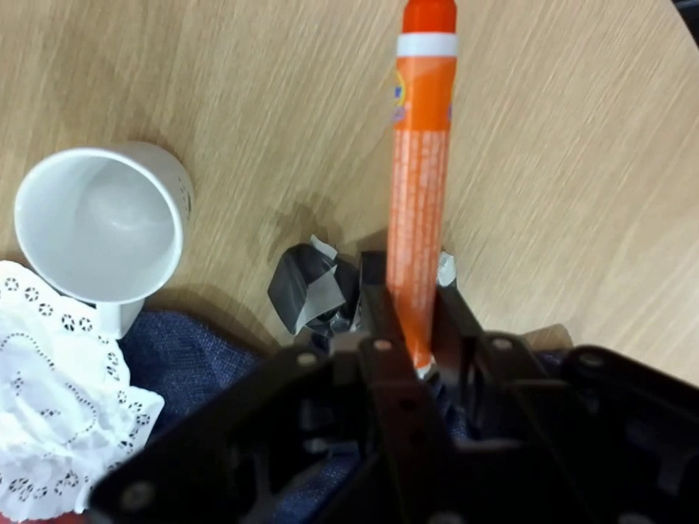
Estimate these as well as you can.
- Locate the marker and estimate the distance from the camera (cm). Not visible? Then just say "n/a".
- 421,160, 15 cm
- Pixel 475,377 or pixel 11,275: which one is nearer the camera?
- pixel 475,377
